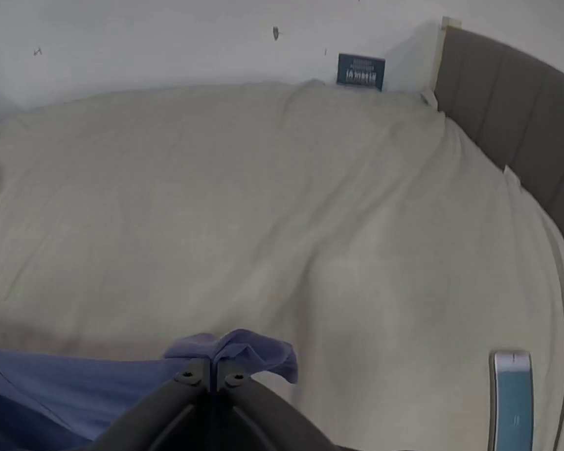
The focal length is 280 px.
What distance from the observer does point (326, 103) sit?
722 mm

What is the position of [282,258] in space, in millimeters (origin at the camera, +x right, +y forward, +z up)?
(1, 322, -38)

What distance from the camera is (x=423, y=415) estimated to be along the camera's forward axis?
0.690ft

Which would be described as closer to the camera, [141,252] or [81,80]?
[141,252]

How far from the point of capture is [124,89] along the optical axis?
2.940 feet

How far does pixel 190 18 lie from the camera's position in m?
0.757

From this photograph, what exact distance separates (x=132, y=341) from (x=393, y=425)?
26.8 cm

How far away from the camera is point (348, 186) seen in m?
0.431

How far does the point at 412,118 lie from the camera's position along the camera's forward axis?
696 mm

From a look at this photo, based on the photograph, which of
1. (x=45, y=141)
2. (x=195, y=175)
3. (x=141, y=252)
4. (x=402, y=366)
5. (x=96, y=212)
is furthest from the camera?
(x=45, y=141)

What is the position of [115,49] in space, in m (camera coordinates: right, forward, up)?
(-0.580, 0.781, 0.689)

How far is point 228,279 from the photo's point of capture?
29.8 centimetres

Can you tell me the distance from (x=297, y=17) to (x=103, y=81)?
782 millimetres

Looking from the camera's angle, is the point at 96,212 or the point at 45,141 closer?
the point at 96,212

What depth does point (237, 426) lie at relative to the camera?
2.74 inches

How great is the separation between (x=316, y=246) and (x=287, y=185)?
12.9 cm

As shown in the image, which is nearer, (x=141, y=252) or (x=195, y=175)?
(x=141, y=252)

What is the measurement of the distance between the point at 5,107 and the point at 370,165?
1.622 meters

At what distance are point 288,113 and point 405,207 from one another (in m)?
0.387

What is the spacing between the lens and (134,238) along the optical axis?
12.96 inches

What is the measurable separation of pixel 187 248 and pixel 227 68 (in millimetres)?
827

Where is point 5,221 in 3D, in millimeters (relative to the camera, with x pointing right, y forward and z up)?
(-483, 321, 14)

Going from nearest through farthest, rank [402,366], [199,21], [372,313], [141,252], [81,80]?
[402,366]
[372,313]
[141,252]
[199,21]
[81,80]
